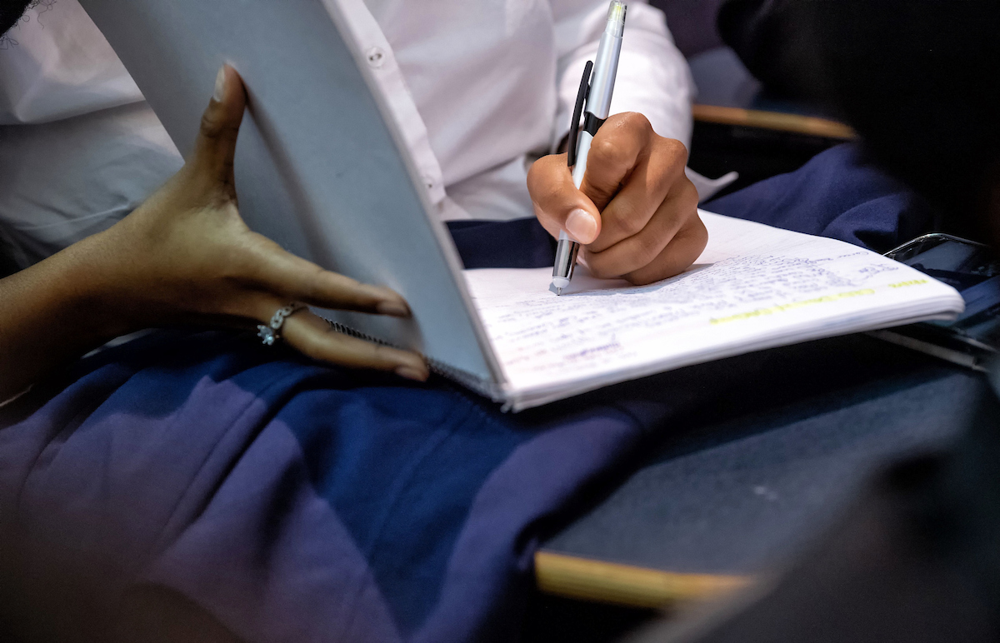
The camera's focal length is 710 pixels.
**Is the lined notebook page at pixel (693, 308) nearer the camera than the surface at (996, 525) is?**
no

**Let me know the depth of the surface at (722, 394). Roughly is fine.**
323 millimetres

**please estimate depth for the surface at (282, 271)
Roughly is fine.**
339 millimetres

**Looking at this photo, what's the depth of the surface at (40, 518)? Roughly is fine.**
350 millimetres

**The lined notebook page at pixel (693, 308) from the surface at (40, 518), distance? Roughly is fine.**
331 millimetres

